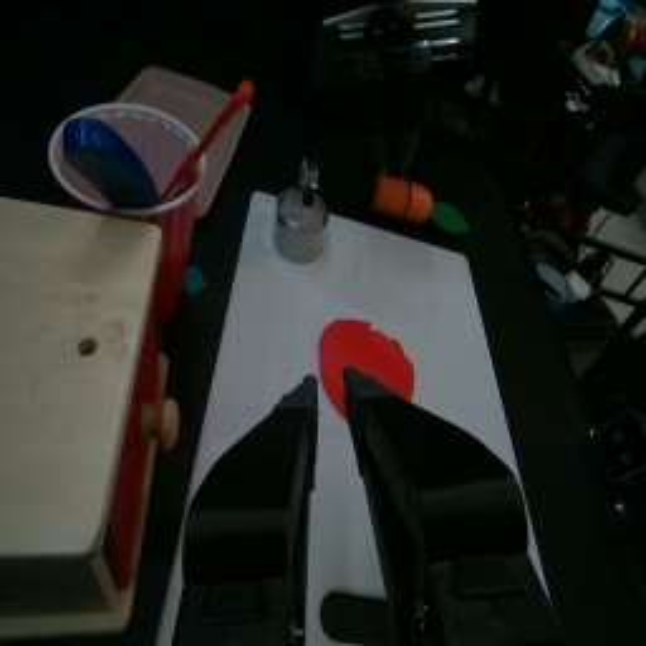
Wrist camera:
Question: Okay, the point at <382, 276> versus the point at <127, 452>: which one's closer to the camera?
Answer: The point at <127, 452>

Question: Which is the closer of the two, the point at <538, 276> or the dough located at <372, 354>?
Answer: The dough located at <372, 354>

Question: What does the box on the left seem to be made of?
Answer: Mostly wood.

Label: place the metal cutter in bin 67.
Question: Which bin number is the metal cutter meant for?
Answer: The metal cutter should go in bin 67.

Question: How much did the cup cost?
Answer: Can't tell from the photo.

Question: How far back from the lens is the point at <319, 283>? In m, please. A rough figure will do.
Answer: 0.41 m

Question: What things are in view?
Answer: There is a white board with a flat red piece and a metal cutter on it, a wooden box, a cup holding blue and red tools, an orange and green toy, and black gripper fingers.

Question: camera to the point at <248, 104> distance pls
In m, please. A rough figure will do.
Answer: 0.55 m

